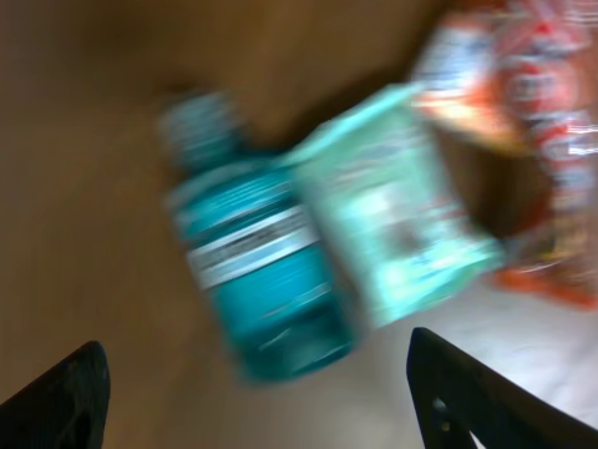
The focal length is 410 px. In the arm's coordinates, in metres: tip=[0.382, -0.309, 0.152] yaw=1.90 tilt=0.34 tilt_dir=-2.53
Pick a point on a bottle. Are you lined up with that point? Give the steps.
Bottle: at (258, 270)
Where the gripper would land: (272, 259)
Offset right in the image ≈ -0.007 m
Offset up in the image ≈ -0.006 m
Image right, in the arm's axes = (cos(yaw), sin(yaw)) = (cos(1.90), sin(1.90)) = (-0.323, 0.946)
Image up, in the arm's axes = (-sin(yaw), cos(yaw)) = (-0.946, -0.323)
Move = offset right × image right + offset up × image up = -0.007 × (-0.323, 0.946) + (-0.006) × (-0.946, -0.323) = (0.008, -0.005) m
Goal = tip + move = (0.382, -0.309) + (0.008, -0.005) = (0.390, -0.314) m
Length of the move = √(0.008² + (-0.005)²) = 0.009 m
Lined up (within 0.02 m)? 0.009 < 0.02, so yes
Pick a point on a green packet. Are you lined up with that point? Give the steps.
Green packet: at (394, 225)
Where the gripper would land: (272, 259)
Offset right in the image ≈ 0.067 m
Offset up in the image ≈ 0.020 m
Image right, in the arm's axes = (cos(yaw), sin(yaw)) = (cos(1.90), sin(1.90)) = (-0.323, 0.946)
Image up, in the arm's axes = (-sin(yaw), cos(yaw)) = (-0.946, -0.323)
Move = offset right × image right + offset up × image up = 0.067 × (-0.323, 0.946) + 0.020 × (-0.946, -0.323) = (-0.041, 0.057) m
Goal = tip + move = (0.382, -0.309) + (-0.041, 0.057) = (0.341, -0.252) m
Length of the move = √((-0.041)² + 0.057²) = 0.070 m
Lined up (within 0.02 m)? 0.070 ≥ 0.02, so no
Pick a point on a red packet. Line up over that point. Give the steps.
Red packet: at (532, 137)
Where the gripper would land: (272, 259)
Offset right in the image ≈ 0.145 m
Offset up in the image ≈ 0.069 m
Image right, in the arm's axes = (cos(yaw), sin(yaw)) = (cos(1.90), sin(1.90)) = (-0.323, 0.946)
Image up, in the arm's axes = (-sin(yaw), cos(yaw)) = (-0.946, -0.323)
Move = offset right × image right + offset up × image up = 0.145 × (-0.323, 0.946) + 0.069 × (-0.946, -0.323) = (-0.112, 0.115) m
Goal = tip + move = (0.382, -0.309) + (-0.112, 0.115) = (0.270, -0.194) m
Length of the move = √((-0.112)² + 0.115²) = 0.161 m
Lined up before moving (within 0.02 m)? 0.161 ≥ 0.02, so no
